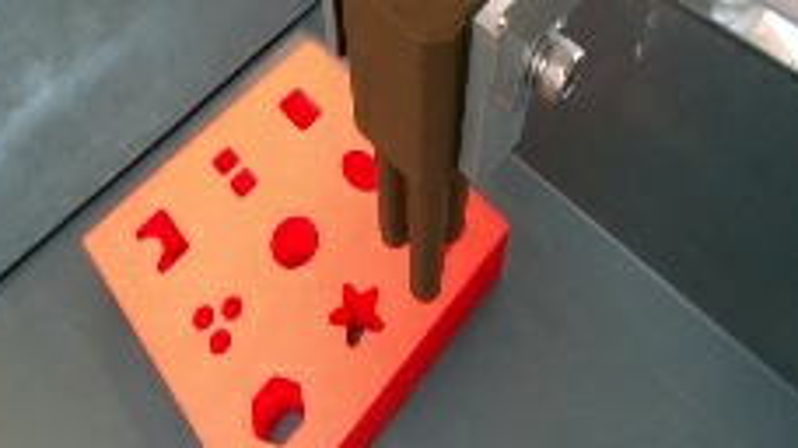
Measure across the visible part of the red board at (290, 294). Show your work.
Physical span: about 23.3 cm
Edges: (159, 171), (401, 398)
Apparent span = sqrt((401 - 159)^2 + (398 - 171)^2) = 332 px
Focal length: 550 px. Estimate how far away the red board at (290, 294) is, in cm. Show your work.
Depth = focal length * physical span / apparent span = 550 * 23.3 / 332 = 38.6 cm
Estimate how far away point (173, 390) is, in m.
0.352
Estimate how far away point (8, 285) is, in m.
0.449
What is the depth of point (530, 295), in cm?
42.7
